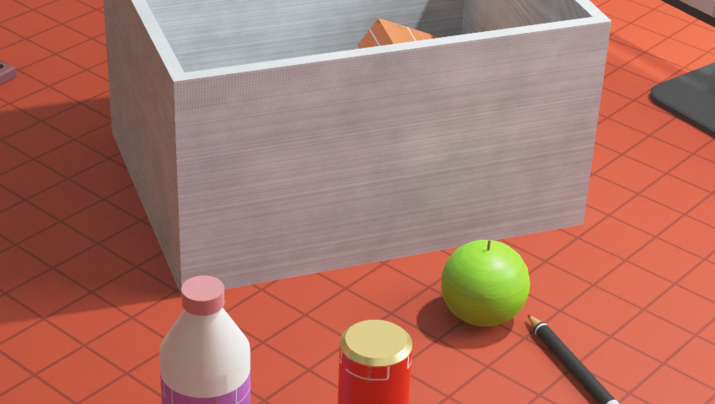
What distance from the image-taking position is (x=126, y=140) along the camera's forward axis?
4.952 ft

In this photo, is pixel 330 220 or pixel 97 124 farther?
pixel 97 124

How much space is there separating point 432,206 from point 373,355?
33.7cm

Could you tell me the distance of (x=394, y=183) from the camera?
53.82 inches

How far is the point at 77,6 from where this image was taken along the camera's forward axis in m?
1.83

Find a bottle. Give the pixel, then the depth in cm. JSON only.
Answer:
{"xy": [204, 350], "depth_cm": 106.6}

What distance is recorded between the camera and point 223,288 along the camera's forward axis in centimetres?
106.5

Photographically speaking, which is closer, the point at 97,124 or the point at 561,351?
the point at 561,351

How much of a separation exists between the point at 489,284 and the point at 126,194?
404 millimetres

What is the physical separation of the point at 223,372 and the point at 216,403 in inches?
1.06

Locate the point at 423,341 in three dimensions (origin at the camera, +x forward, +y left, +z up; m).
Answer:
(1.312, -0.057, -0.121)

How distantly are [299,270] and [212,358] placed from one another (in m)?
0.32

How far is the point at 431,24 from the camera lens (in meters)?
1.64

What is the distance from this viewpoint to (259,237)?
53.06 inches

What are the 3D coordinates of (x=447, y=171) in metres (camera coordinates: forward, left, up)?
(1.380, -0.082, 0.028)

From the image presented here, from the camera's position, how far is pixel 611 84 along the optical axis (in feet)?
5.62

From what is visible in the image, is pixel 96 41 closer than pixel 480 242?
No

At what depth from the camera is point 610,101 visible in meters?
1.68
